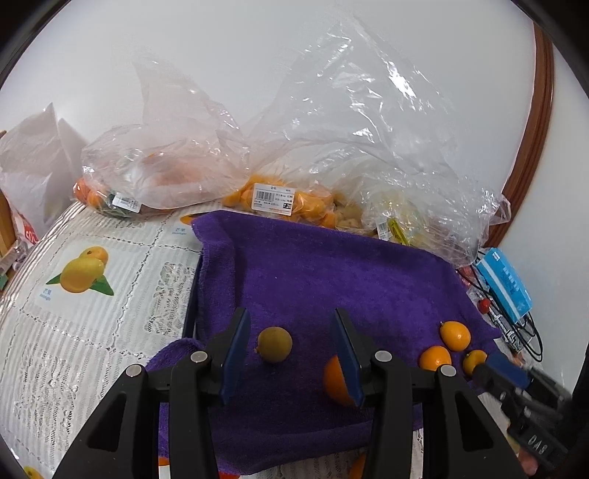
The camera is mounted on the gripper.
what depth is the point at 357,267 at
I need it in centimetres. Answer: Depth: 26.9 cm.
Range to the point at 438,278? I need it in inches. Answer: Roughly 11.3 in from the viewpoint.
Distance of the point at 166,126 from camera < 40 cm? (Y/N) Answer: Y
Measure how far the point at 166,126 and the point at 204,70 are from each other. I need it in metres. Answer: Estimated: 0.204 m.
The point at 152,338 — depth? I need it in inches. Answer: It's roughly 5.5 in from the lens.
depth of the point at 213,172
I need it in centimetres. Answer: Estimated at 19.0 cm.
